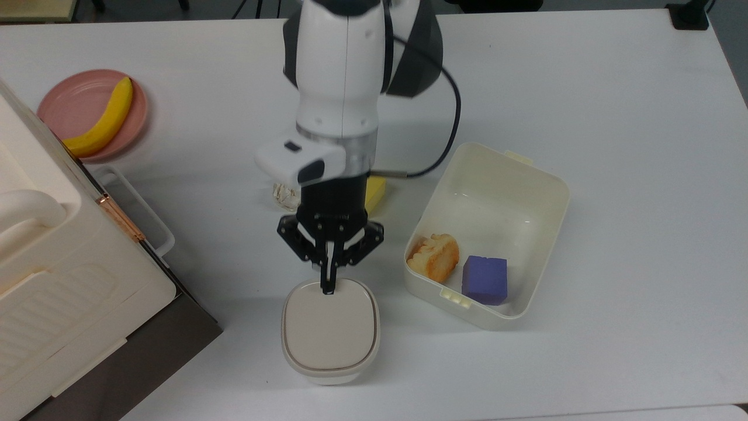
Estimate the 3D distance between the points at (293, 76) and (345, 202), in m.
0.144
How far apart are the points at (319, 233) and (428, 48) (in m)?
0.240
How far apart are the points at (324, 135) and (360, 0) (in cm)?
12.9
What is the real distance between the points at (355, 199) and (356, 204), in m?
0.010
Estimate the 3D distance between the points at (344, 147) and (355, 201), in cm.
7.5
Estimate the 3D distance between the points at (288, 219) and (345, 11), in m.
0.255
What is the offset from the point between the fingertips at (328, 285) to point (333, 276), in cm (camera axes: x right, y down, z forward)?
0.9, -1.4, -2.2
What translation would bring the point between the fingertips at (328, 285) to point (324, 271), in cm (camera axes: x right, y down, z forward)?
-0.3, -2.0, -2.6
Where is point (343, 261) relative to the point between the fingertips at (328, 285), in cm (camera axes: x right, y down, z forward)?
2.2, -3.3, -3.0
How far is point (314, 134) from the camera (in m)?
0.520
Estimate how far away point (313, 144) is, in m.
0.518
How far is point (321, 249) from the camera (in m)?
0.623
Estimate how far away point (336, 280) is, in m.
0.661
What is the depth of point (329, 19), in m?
0.463
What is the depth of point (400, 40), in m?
0.562
